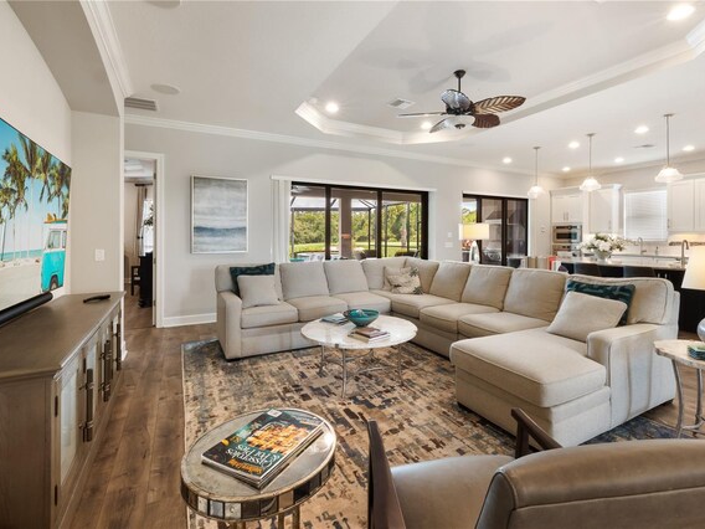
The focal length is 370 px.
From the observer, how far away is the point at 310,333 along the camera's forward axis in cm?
304

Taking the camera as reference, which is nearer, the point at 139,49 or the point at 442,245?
the point at 139,49

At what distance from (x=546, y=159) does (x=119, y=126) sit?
24.2ft

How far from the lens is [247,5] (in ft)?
8.54

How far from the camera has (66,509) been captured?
1602mm

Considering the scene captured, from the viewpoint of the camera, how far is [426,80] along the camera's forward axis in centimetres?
399

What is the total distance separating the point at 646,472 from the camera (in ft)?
1.89

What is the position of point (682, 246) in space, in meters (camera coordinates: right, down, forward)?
(6.45, -0.35, 6.86)

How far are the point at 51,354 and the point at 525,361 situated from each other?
7.70ft

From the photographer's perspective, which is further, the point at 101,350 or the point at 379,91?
the point at 379,91

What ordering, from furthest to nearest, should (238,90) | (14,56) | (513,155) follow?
(513,155)
(238,90)
(14,56)

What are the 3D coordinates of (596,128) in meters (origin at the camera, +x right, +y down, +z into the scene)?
(3.62, -2.01, 5.26)

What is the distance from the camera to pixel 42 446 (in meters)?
1.38

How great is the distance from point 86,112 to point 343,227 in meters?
3.90

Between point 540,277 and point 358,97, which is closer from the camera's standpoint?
point 540,277

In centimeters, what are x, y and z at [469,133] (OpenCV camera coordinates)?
(191, -212, 585)

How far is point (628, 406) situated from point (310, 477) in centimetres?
230

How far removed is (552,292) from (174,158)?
4.96 m

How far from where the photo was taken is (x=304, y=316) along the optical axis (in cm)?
406

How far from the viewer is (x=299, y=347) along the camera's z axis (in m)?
4.11

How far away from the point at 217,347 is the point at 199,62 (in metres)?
2.91

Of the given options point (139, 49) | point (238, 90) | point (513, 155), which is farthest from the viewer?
point (513, 155)

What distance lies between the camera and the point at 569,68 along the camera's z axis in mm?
3678
